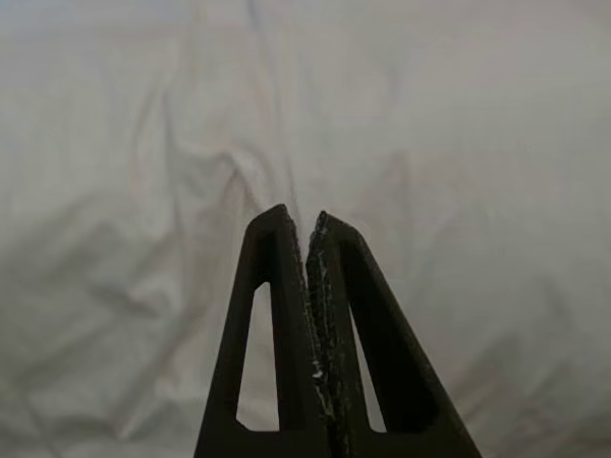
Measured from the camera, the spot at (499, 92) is 64 centimetres away.
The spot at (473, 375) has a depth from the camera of 65 centimetres.
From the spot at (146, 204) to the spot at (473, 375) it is 36 centimetres.
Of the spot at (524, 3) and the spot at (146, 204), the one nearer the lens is the spot at (146, 204).
